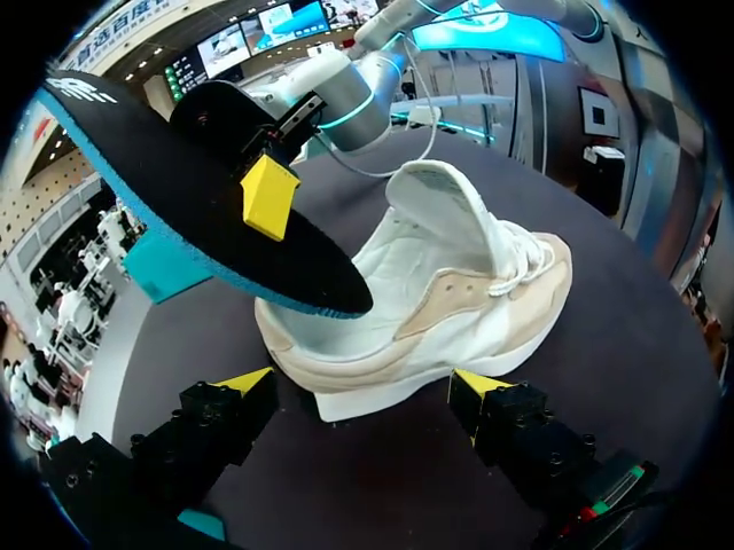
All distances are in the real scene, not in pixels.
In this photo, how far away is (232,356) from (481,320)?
27.7 cm

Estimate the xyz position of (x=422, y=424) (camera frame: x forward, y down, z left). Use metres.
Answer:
(0.165, 0.115, -0.046)

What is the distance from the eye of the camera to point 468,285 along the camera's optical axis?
0.405 ft

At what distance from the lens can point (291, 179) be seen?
11.2 cm

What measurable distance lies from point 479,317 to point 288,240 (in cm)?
12.2

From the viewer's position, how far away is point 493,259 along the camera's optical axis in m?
0.112

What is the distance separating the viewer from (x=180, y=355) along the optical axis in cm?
28.3

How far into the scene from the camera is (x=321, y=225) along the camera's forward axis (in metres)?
0.429

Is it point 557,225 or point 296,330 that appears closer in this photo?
point 296,330

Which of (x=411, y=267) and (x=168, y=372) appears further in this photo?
(x=168, y=372)

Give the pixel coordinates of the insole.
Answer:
(185, 189)

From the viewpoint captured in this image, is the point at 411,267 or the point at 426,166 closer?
the point at 426,166

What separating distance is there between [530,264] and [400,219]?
0.102m

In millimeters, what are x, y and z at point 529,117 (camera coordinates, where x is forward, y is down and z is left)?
(1178, -1217, -1226)

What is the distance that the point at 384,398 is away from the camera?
0.561 feet

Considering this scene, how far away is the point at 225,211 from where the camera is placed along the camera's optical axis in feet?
0.267

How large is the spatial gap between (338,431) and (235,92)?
0.279 m

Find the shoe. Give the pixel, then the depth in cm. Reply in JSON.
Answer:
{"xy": [449, 304], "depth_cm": 12.4}

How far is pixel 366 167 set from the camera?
1.982ft
